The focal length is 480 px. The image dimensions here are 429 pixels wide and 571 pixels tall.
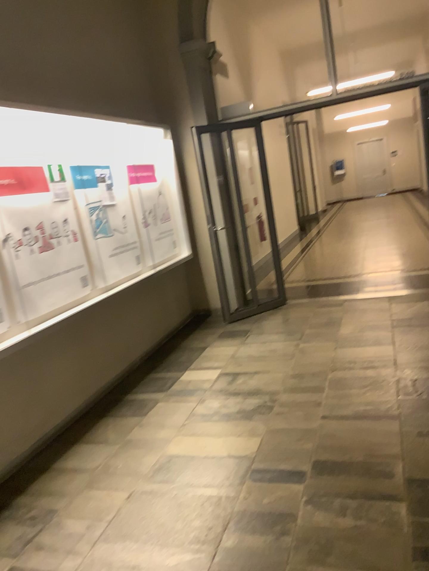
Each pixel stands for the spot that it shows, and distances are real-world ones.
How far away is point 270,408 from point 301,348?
3.44ft

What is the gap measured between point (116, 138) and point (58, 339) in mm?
1854

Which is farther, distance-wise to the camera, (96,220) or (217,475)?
(96,220)

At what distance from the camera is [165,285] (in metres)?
4.77

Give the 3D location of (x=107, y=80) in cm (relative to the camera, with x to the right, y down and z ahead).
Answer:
(-94, -176, 421)

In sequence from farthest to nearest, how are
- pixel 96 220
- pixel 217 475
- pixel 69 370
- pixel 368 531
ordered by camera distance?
pixel 96 220, pixel 69 370, pixel 217 475, pixel 368 531

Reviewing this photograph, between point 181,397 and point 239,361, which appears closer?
point 181,397

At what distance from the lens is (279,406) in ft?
10.3

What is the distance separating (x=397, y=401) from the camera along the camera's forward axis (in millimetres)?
2896

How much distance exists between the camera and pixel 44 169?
3.32 metres

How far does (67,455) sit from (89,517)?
2.31 ft

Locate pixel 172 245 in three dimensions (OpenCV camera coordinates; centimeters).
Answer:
(-43, -35, 495)

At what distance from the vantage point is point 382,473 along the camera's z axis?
229 cm

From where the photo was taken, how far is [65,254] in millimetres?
3426

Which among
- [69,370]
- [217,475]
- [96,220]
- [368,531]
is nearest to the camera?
[368,531]

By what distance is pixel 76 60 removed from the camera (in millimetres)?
3865

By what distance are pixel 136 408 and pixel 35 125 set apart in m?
2.09

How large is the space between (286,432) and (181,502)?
771 millimetres

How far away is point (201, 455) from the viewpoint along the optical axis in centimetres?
273

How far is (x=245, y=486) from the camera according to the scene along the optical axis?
2369 millimetres

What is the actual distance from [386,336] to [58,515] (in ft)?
9.07

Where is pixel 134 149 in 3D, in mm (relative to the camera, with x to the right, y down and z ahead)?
(-734, -1203, 4418)
